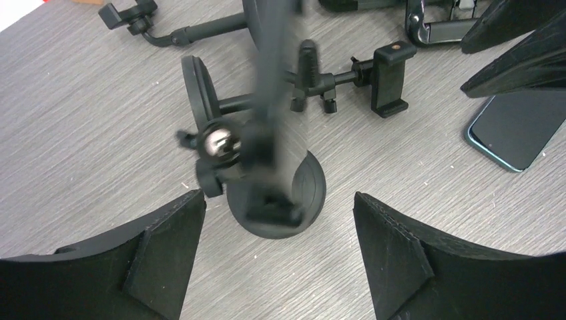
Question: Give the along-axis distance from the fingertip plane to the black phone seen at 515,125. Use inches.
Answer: Approximately 5.7 inches.

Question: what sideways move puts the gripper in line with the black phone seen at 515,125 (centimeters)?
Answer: 25.6 centimeters to the right.

